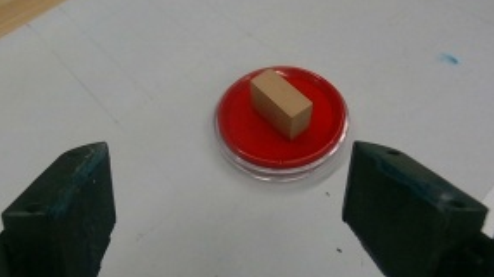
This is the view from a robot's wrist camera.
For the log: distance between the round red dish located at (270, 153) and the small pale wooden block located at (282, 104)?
about 28 millimetres

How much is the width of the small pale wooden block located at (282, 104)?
about 23 millimetres

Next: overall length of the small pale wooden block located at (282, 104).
about 40 millimetres

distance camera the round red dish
about 213 millimetres

